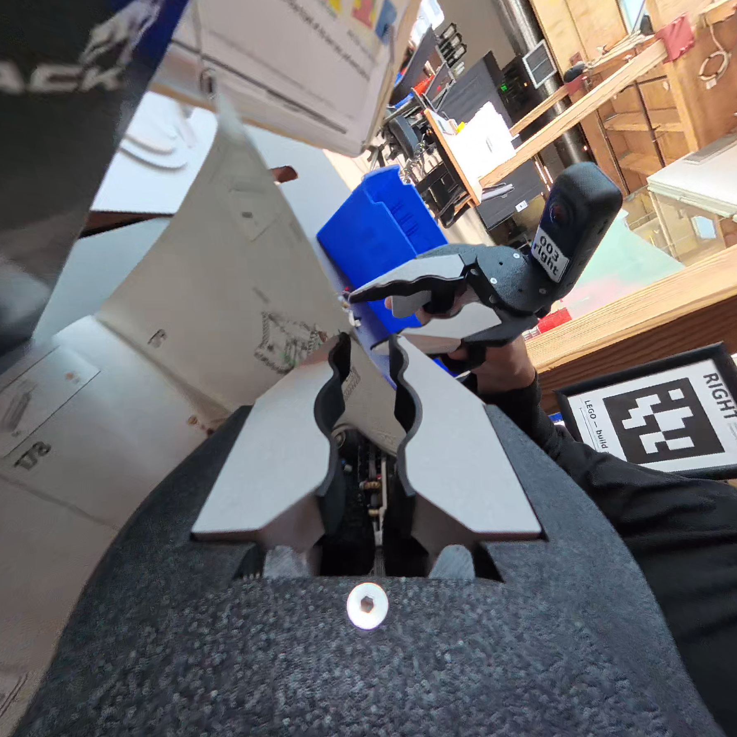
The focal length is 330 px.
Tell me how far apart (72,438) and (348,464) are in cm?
14.2

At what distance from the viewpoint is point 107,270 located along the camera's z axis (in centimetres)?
22.4

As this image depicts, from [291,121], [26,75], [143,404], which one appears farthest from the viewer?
[291,121]

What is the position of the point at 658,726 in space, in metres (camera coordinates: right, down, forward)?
(0.034, 0.043, 0.038)

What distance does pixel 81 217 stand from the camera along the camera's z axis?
0.126m

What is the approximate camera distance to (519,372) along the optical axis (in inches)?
13.26

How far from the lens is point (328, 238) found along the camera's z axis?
0.449 metres

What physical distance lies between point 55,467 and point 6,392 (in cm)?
4.0

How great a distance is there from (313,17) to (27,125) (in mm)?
221

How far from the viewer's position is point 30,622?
13.6 centimetres

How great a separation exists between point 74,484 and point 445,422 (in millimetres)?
181

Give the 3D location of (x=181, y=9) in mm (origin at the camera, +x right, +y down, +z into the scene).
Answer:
(-47, -89, 86)

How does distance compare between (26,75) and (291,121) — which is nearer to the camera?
(26,75)

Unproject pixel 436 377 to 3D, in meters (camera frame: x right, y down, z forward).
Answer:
(0.022, 0.003, 0.108)

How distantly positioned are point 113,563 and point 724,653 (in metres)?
0.519

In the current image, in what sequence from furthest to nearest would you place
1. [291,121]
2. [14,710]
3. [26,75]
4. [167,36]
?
1. [291,121]
2. [14,710]
3. [167,36]
4. [26,75]

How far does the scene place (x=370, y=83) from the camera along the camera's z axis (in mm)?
308

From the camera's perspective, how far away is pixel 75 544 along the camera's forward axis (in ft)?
0.504

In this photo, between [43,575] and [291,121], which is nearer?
[43,575]

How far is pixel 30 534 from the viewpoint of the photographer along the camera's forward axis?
14.5 centimetres

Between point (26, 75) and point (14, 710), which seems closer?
point (26, 75)

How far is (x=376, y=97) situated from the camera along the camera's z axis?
0.329 m

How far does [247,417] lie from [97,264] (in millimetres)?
210
